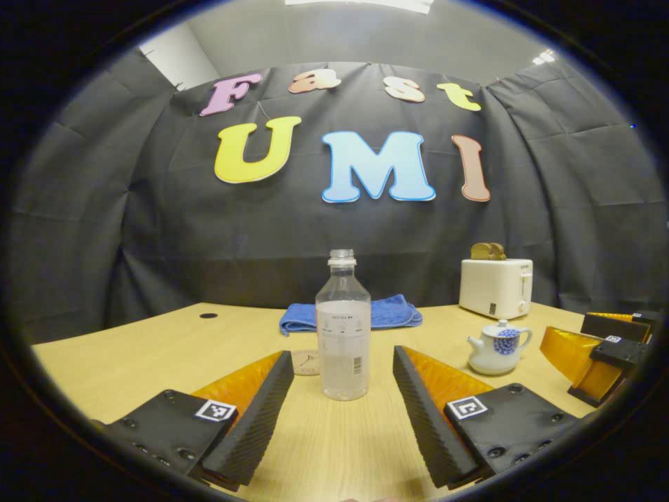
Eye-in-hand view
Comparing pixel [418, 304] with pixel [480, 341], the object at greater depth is pixel [418, 304].
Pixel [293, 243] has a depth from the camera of 71.1 cm.
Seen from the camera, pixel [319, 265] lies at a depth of 71.0 cm.
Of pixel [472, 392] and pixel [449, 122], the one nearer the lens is pixel [472, 392].
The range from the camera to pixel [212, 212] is 71.2 cm.
